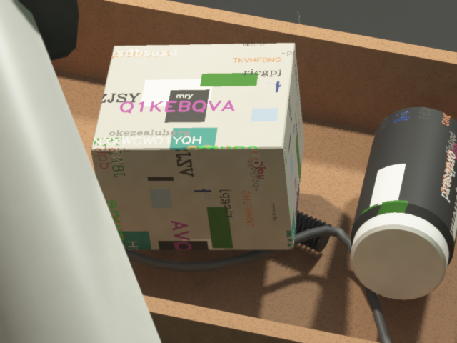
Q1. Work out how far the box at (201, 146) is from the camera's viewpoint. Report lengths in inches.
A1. About 44.8 inches

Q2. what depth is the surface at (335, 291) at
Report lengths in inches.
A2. About 48.1 inches

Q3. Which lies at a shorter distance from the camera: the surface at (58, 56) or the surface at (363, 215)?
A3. The surface at (58, 56)

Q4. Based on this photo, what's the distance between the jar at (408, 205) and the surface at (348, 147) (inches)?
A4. About 6.1 inches

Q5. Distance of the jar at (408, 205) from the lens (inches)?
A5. About 45.7 inches

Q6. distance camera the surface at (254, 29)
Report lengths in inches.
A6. About 50.5 inches

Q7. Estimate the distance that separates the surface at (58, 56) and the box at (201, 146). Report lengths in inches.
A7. About 17.3 inches

